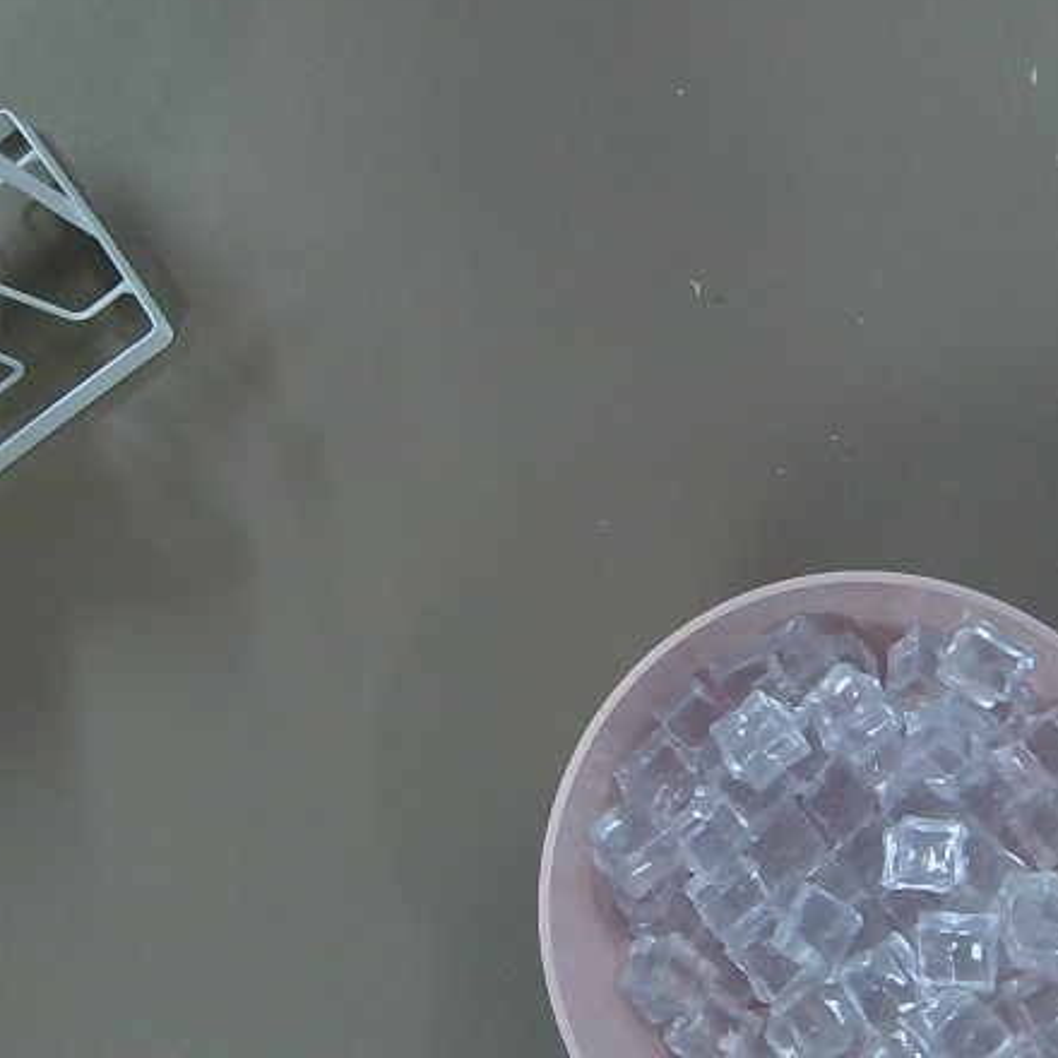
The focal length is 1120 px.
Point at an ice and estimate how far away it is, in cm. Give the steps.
Pixel: (761, 744)
Opposite edges: (727, 764), (792, 714)
Span in the image = sqrt((792 - 727)^2 + (764 - 714)^2) = 82 px
Actual span: about 2.7 cm
Distance = focal length * actual span / span in the image = 1120 * 2.7 / 82 = 36.9 cm
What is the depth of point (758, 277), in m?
0.460
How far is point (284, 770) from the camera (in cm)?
44.7
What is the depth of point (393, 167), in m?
0.482
